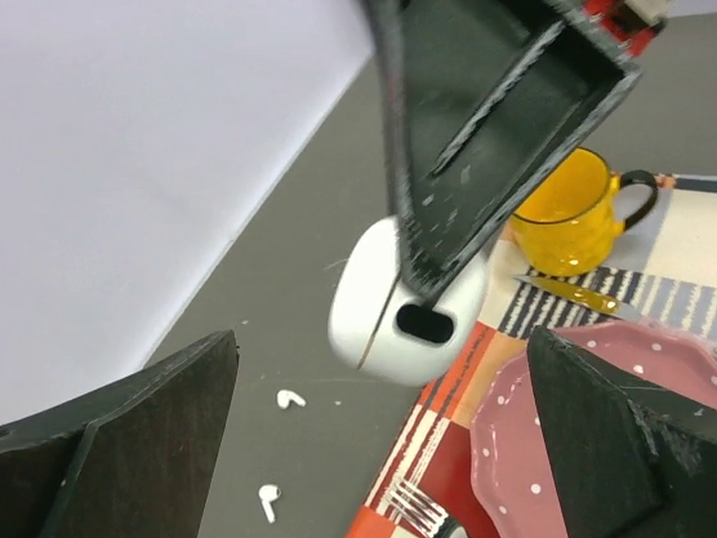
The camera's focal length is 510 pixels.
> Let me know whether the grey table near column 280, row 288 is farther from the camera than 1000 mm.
no
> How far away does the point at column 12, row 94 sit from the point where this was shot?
The camera is 538 mm from the point at column 12, row 94.
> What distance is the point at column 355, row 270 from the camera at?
The depth is 156 mm.
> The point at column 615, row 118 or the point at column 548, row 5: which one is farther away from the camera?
The point at column 615, row 118 is the farther one.
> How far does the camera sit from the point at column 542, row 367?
Around 134 mm.
